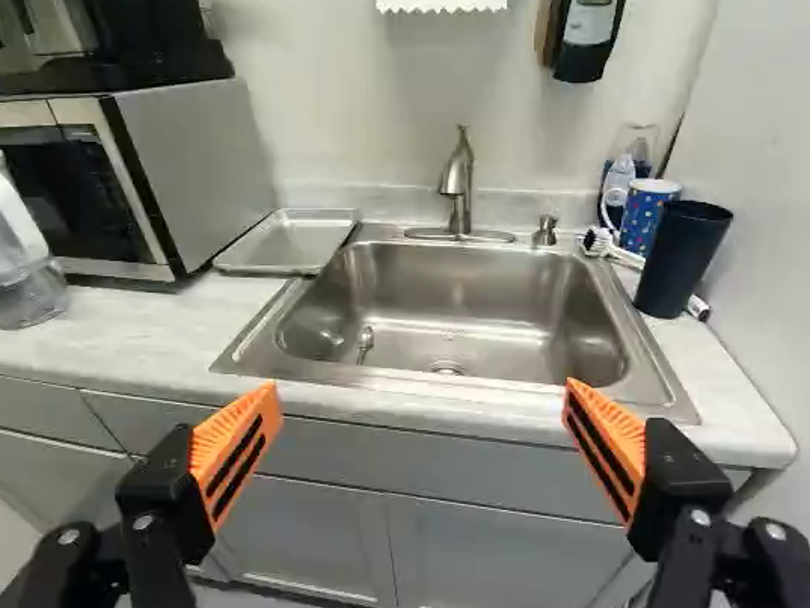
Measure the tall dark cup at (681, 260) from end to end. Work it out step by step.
True span ≈ 17.9 cm
Endpoints: (662, 317), (701, 203)
Span in the image = sqrt((701 - 662)^2 + (317 - 203)^2) = 120 px
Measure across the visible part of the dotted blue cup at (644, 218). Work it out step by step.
True span ≈ 14.1 cm
Endpoints: (634, 251), (658, 179)
Span in the image = sqrt((658 - 634)^2 + (251 - 179)^2) = 76 px
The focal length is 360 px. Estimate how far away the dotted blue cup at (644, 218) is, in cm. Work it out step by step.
Distance = focal length * true span / span in the image = 360 * 14.1 / 76 = 66.8 cm
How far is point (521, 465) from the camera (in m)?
0.464
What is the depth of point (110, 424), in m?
0.559
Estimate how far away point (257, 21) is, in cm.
73.6
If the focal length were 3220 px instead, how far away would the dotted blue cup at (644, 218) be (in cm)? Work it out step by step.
Distance = focal length * true span / span in the image = 3220 * 14.1 / 76 = 597.4 cm
